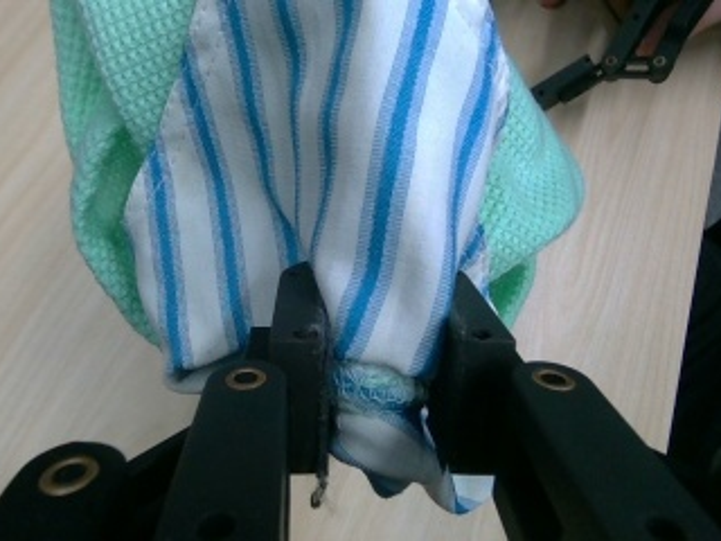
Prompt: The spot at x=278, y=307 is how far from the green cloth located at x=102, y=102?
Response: Around 60 mm.

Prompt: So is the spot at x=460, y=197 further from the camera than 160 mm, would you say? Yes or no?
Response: No.

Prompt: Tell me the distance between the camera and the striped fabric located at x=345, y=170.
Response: Around 79 mm.

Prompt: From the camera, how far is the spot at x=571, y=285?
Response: Around 278 mm.

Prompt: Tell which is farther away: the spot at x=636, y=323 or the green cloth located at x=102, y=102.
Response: The spot at x=636, y=323.

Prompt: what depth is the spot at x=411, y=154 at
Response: Around 76 mm.

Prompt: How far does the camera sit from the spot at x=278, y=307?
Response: Around 83 mm.

